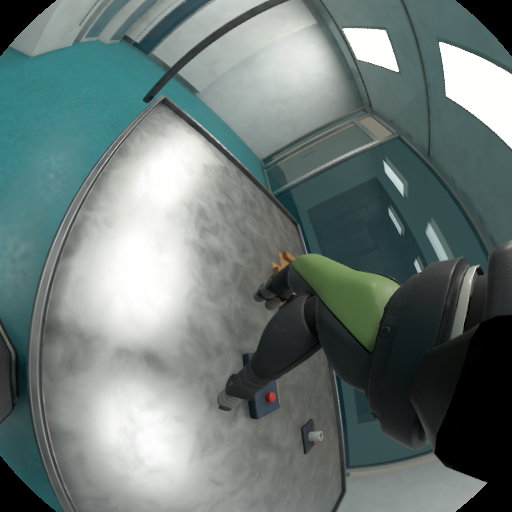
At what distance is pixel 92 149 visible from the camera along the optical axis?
943mm

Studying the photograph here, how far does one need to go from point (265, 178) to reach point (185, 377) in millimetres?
4429

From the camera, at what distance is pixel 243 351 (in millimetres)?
363

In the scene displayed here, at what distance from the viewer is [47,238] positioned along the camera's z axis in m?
0.599

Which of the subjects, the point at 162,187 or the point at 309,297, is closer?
the point at 309,297

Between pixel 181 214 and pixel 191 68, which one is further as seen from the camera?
pixel 191 68

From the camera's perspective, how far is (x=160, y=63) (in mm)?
2162

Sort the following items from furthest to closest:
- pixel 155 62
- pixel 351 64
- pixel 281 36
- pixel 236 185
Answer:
pixel 351 64
pixel 155 62
pixel 281 36
pixel 236 185

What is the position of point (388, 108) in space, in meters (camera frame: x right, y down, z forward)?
(2.621, -2.917, 2.443)

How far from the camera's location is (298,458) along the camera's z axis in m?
0.318

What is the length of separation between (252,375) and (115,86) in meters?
2.799

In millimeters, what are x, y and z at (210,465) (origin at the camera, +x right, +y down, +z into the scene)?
(-71, 326, 172)

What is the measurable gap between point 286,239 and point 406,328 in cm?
85.0

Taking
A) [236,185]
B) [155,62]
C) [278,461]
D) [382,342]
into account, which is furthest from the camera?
[155,62]

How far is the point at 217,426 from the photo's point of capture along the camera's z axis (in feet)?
0.748

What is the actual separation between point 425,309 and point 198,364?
0.310 metres

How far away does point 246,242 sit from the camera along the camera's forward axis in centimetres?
55.1

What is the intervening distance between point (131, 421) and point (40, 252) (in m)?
1.042

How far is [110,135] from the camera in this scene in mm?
1109

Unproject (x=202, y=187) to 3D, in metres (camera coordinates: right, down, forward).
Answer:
(-0.137, -0.176, 0.468)

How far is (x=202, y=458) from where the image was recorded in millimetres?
172

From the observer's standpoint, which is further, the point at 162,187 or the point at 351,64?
the point at 351,64

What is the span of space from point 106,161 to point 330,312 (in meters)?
0.347
